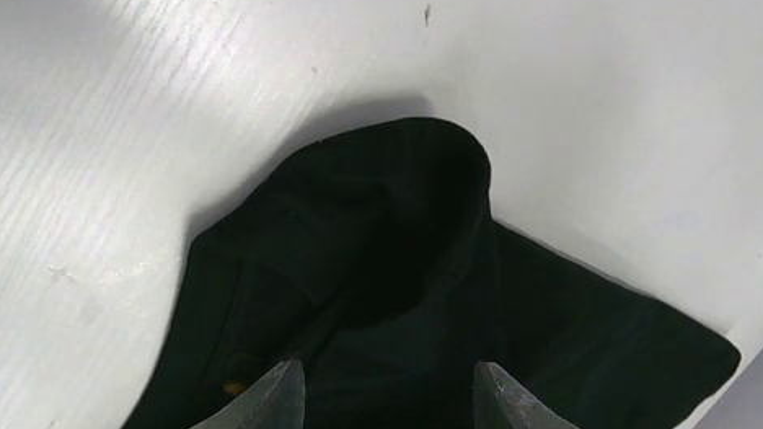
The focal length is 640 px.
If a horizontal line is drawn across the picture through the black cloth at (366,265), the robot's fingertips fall below it.
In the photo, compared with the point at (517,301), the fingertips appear lower.
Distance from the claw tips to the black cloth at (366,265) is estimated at 150 mm.
